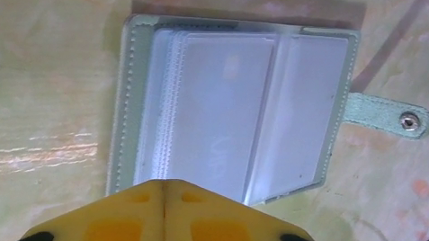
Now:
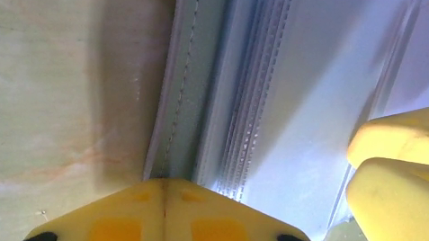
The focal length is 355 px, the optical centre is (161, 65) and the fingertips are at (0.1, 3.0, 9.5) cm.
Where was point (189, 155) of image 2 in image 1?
[132, 144]
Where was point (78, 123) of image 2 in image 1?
[62, 124]
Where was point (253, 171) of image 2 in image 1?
[175, 155]
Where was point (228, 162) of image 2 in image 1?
[158, 148]
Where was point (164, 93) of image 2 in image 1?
[114, 104]
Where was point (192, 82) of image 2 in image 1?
[132, 99]
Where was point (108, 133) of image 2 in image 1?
[80, 130]
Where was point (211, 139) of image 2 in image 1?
[147, 135]
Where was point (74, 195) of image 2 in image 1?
[59, 171]
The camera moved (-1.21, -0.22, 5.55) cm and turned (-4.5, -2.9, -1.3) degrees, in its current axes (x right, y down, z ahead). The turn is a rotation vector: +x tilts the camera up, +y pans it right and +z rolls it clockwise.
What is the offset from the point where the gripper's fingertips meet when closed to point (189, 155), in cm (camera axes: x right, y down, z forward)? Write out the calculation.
Match in image 1: (132, 144)
Lens distortion: small
Corrected for the turn = (132, 144) rotated by (4.5, 2.9, 1.3) degrees = (149, 115)
Disparity in x = 149 - 189 = -40 px
Pixels from centre = 149 - 161 = -12 px
Depth = (focal length * move right - pixels from centre * move ahead) / disparity = (355 * (-1.21) - (-12) * 5.55) / (-40) = (-429.55 - (-66.6)) / (-40) = -362.95 / (-40) = 9.1 cm
Right of the camera = (x - centre x) * depth / focal length = (189 - 161) * 9.1 / 355 = 0.7 cm
Down from the camera = (y - centre y) * depth / focal length = (155 - 65) * 9.1 / 355 = 2.3 cm
Offset = (right, down, depth) - fingertips = (0.7, 2.3, 9.1) - (0.1, 3.0, 9.5) = (0.6, -0.7, -0.4) cm
Would the fingertips close on that exact spot? yes
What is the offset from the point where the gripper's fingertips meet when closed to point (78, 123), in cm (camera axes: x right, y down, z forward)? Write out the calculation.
Match in image 1: (62, 124)
Lens distortion: small
Corrected for the turn = (62, 124) rotated by (4.5, 2.9, 1.3) degrees = (81, 93)
Disparity in y = 93 - 123 = -30 px
Pixels from centre = 93 - 65 = 28 px
Depth = (focal length * move down - pixels from centre * move ahead) / disparity = (355 * (-0.22) - 28 * 5.55) / (-30) = (-78.1 - 155.4) / (-30) = -233.5 / (-30) = 7.8 cm
Right of the camera = (x - centre x) * depth / focal length = (78 - 161) * 7.8 / 355 = -1.8 cm
Down from the camera = (y - centre y) * depth / focal length = (123 - 65) * 7.8 / 355 = 1.3 cm
Offset = (right, down, depth) - fingertips = (-1.8, 1.3, 7.8) - (0.1, 3.0, 9.5) = (-1.9, -1.7, -1.7) cm
Would the fingertips close on that exact spot? no
